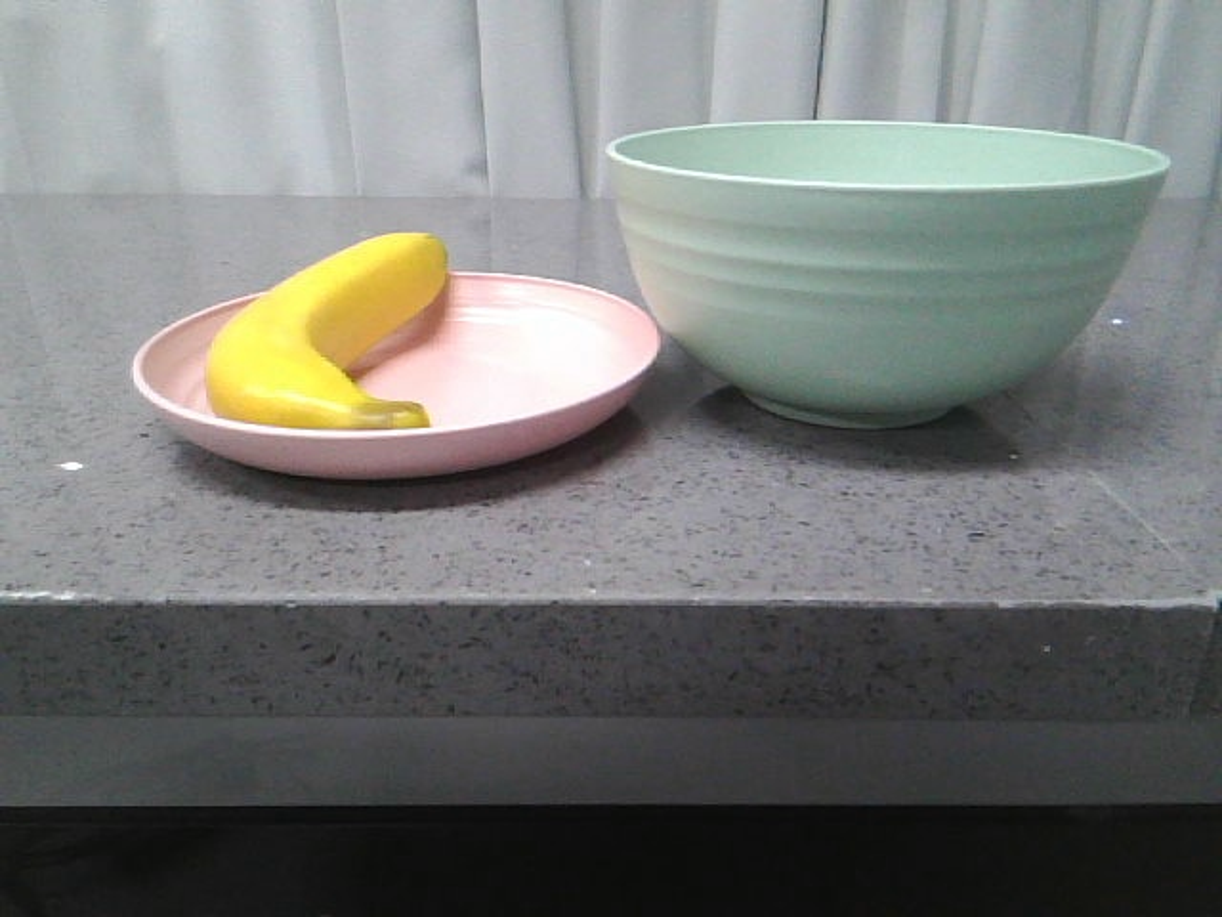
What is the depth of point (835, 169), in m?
0.446
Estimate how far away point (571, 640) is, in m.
0.255
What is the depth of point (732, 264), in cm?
29.7
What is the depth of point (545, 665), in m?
0.259
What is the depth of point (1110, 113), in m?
0.835
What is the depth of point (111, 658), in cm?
25.8
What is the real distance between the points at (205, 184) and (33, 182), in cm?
15.1
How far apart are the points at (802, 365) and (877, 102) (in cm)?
60.0
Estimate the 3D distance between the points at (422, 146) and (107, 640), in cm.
64.9
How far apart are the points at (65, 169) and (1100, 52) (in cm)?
91.9
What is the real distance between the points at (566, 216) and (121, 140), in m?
0.392
